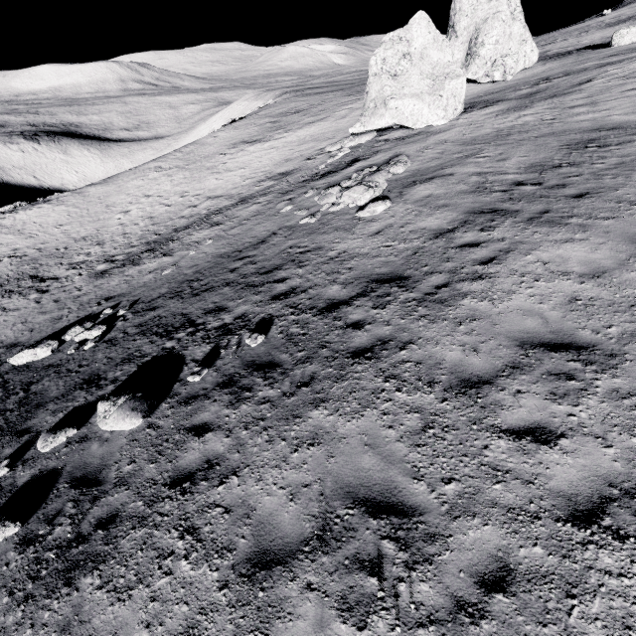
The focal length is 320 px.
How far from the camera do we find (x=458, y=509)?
13.5ft

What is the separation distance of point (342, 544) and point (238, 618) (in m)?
1.49

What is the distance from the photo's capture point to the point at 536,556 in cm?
356

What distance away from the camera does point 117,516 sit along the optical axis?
5.46m

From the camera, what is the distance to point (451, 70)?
67.6ft

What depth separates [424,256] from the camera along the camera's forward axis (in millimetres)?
9156

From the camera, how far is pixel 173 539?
4.82 m

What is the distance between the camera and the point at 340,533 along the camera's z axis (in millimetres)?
4270

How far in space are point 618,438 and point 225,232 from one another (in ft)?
62.2

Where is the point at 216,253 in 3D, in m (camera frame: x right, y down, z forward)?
(-5.21, -3.28, 16.27)

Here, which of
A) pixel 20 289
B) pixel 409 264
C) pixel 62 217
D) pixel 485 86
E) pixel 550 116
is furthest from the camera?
pixel 62 217

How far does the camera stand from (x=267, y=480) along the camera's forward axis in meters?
5.15

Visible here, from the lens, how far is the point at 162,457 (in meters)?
6.24

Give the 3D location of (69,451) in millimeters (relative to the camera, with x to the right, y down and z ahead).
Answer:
(-5737, 3080, 7328)

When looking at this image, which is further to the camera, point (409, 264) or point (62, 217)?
point (62, 217)

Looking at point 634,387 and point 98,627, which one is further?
point 634,387

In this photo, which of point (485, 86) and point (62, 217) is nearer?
point (485, 86)

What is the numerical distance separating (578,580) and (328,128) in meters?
34.8

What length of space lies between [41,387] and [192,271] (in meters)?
7.26

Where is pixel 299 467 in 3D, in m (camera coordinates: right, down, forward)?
(-0.30, 2.43, 5.17)

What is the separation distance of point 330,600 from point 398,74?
86.8ft

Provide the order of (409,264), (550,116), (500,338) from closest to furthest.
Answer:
(500,338)
(409,264)
(550,116)

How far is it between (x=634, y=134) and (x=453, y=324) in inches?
483
